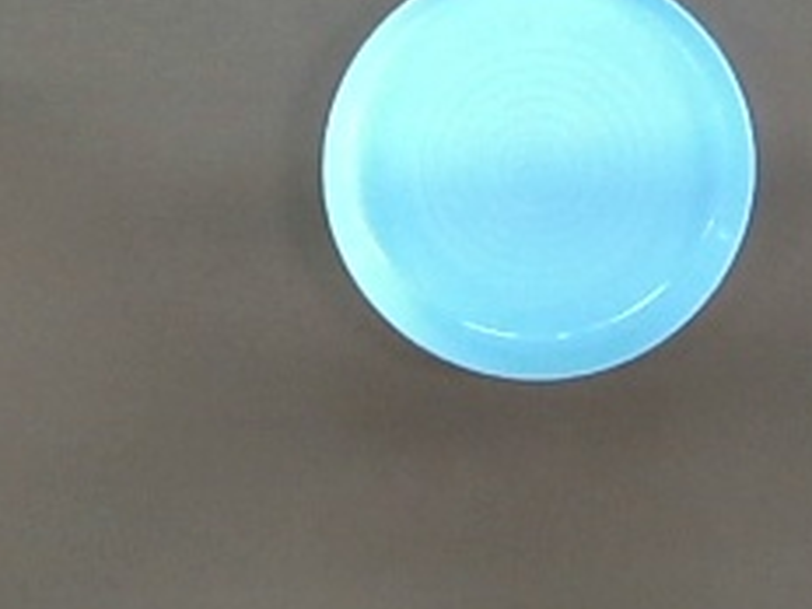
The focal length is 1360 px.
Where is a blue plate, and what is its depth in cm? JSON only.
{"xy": [544, 148], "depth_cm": 59.0}
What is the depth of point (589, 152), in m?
0.590
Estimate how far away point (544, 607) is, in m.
0.634
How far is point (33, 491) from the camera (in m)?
0.625
